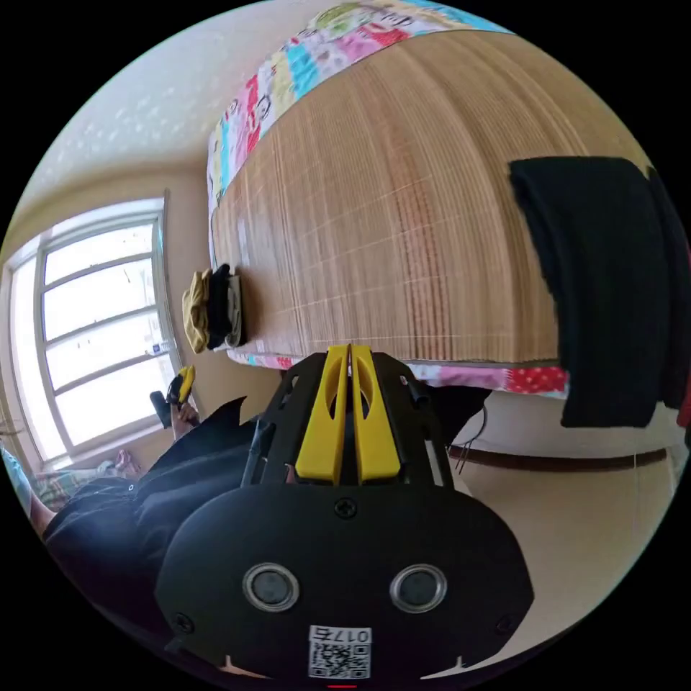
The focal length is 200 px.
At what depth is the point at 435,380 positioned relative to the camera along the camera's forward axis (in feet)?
0.777

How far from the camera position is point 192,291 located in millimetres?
510

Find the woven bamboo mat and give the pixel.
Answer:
[403,216]

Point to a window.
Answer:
(101, 317)

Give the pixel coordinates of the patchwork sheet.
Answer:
(532, 377)

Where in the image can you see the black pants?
(612, 288)
